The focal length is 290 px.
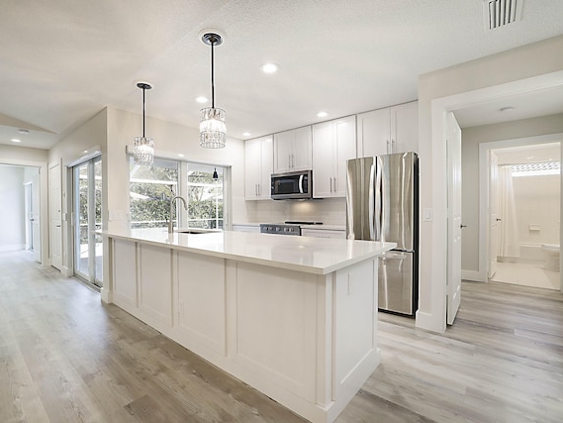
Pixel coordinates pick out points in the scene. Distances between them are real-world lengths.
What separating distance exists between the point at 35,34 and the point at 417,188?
3.61m

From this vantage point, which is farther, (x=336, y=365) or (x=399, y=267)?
(x=399, y=267)

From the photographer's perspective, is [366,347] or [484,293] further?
[484,293]

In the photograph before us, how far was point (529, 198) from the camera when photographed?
6150 millimetres

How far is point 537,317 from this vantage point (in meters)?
3.09

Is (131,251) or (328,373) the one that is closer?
(328,373)

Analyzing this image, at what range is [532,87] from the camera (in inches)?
91.8

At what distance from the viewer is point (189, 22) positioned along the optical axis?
2.02 metres

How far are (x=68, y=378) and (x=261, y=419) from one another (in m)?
1.37

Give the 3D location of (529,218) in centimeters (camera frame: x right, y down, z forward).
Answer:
(509, 14, 615)

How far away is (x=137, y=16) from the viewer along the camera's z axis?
195 cm

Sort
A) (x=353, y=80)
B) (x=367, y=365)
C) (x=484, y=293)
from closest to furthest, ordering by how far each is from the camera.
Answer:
(x=367, y=365)
(x=353, y=80)
(x=484, y=293)

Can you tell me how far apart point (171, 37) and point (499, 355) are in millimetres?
3476

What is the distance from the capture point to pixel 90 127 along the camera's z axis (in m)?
4.13

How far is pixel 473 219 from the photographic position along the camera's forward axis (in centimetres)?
461

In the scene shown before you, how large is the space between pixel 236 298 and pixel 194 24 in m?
1.91

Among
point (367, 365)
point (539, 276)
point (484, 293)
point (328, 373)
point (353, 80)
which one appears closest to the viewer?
point (328, 373)

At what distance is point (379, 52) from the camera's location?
2.46 meters

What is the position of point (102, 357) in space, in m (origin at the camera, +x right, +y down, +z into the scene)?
(-1.37, 1.11, 2.22)

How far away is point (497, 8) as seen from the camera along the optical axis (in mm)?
1917

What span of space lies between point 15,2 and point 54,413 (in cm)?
249

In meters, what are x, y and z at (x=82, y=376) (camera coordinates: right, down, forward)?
(-1.35, 1.12, 1.96)

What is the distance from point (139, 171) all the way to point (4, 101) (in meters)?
1.74
